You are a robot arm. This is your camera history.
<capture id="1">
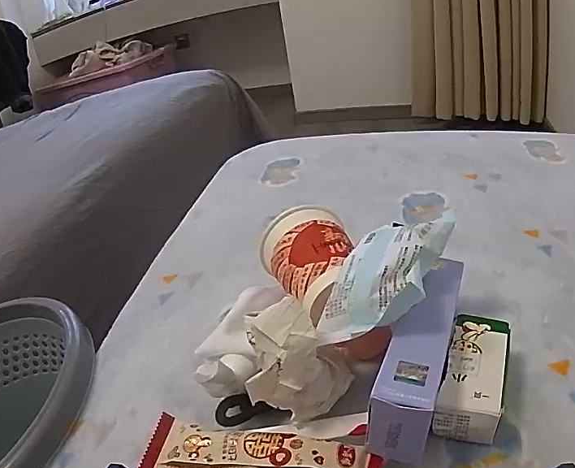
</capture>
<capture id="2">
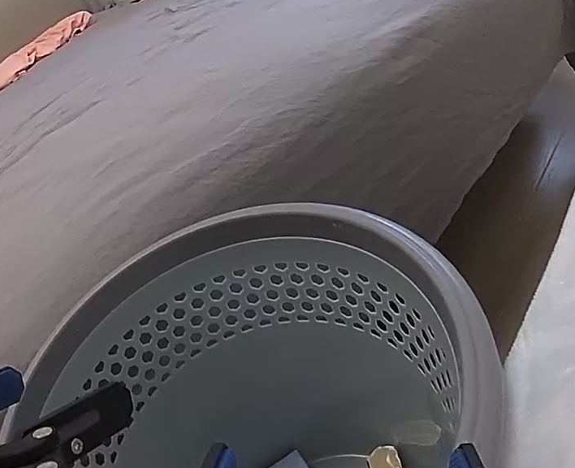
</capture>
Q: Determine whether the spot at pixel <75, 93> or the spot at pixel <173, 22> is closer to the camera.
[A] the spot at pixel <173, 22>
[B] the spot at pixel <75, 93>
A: B
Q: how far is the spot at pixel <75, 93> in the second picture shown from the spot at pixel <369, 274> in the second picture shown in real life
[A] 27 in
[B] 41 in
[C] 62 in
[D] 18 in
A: A
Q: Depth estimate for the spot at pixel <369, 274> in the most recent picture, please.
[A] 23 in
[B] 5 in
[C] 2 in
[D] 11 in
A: D
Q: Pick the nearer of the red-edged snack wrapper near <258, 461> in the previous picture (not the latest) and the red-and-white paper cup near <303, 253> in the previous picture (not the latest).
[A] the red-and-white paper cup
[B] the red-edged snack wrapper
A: B
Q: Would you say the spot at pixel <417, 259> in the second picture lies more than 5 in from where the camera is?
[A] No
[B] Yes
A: B
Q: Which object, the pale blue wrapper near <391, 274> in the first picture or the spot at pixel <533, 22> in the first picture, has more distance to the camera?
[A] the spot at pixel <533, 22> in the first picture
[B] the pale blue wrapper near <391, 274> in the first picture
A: A
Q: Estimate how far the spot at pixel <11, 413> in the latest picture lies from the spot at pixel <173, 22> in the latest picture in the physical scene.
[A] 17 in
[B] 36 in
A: B
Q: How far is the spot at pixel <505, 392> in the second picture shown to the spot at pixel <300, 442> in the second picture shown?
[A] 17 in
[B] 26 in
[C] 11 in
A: C
